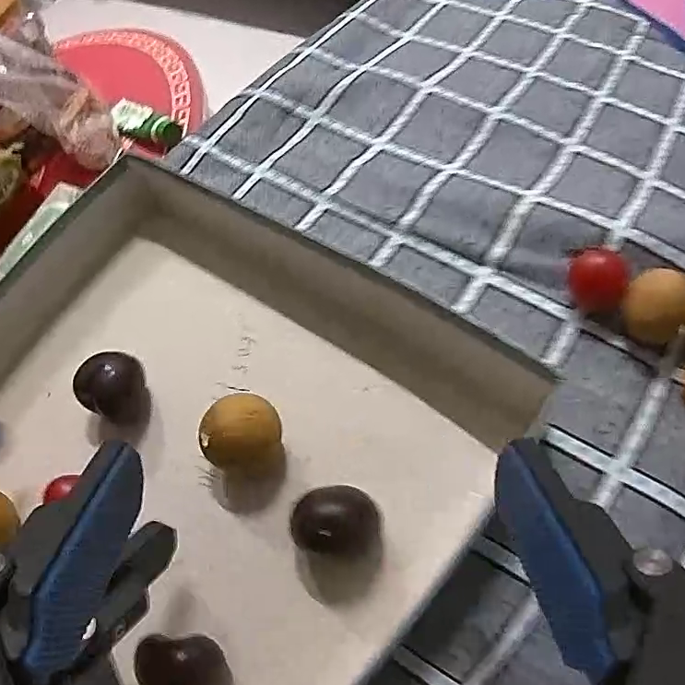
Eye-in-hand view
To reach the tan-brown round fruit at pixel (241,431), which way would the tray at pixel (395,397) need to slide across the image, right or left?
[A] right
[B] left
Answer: B
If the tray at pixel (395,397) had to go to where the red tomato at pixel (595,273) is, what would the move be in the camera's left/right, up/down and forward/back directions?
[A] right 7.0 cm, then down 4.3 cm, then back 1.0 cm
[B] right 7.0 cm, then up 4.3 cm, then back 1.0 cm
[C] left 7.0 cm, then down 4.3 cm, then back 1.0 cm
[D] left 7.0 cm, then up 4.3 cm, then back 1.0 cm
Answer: B
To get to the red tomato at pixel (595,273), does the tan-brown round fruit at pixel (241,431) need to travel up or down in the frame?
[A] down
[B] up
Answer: B
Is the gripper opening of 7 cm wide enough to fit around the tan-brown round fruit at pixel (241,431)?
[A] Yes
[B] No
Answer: A
